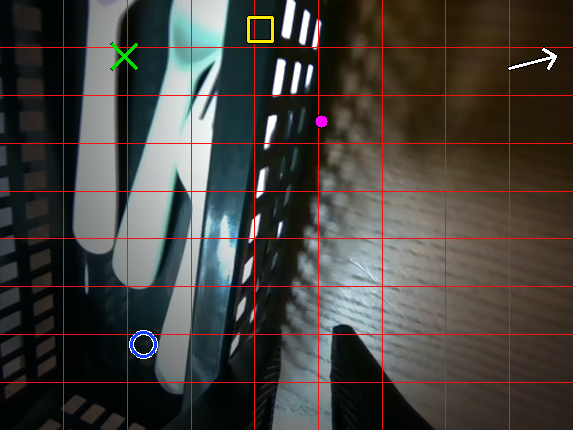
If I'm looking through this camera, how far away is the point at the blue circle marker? 199 millimetres from the camera.
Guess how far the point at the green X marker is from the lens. Estimated at 157 millimetres.
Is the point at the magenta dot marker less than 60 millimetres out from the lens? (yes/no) no
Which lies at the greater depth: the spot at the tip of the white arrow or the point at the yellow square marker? The spot at the tip of the white arrow, it's more distant.
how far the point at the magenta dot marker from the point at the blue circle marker It comes to 143 millimetres.
